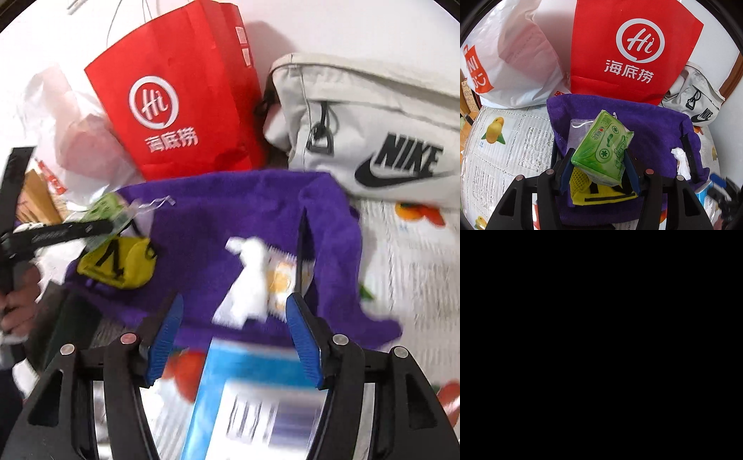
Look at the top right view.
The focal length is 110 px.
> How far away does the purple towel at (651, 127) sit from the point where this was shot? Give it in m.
0.230
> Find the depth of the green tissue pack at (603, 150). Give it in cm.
10.1
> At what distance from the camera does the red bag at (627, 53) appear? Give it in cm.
15.3
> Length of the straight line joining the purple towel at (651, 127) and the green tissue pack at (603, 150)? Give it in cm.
17.3
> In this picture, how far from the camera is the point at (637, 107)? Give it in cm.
22.0
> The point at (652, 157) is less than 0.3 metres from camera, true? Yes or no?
Yes
